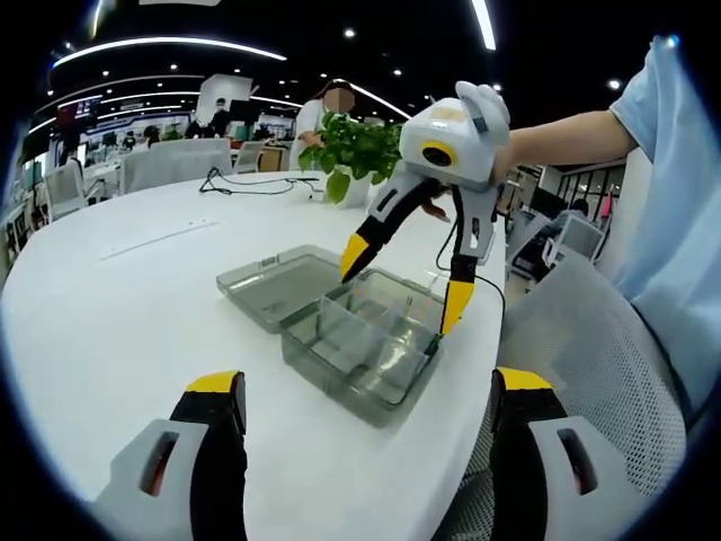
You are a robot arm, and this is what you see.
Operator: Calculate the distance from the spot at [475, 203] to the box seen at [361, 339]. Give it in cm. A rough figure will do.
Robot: 16 centimetres
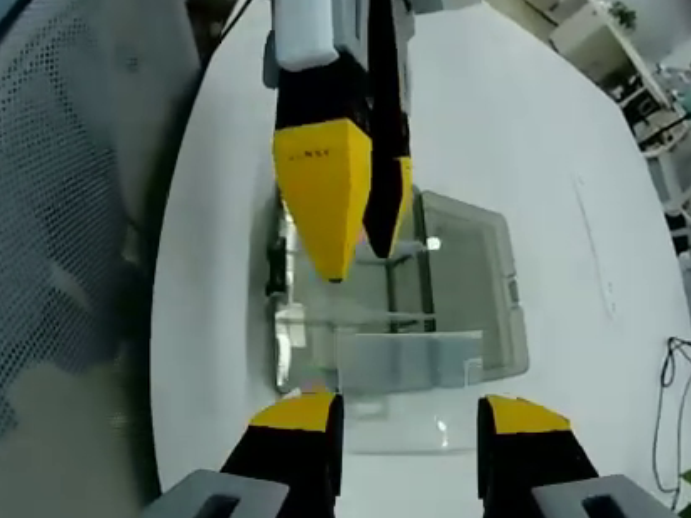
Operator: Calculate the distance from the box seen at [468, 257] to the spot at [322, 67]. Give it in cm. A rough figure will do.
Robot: 25 centimetres
